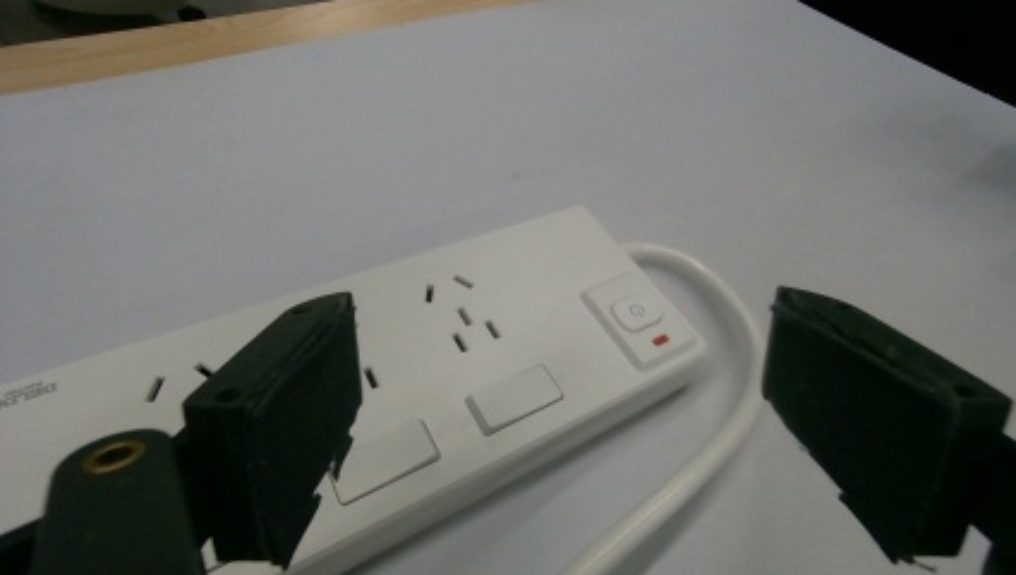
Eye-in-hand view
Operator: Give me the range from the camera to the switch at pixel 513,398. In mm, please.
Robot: 165 millimeters
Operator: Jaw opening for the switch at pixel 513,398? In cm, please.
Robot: 1.2 centimeters
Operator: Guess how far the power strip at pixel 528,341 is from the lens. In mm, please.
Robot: 181 millimeters
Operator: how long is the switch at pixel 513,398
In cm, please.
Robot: 2.8 centimeters
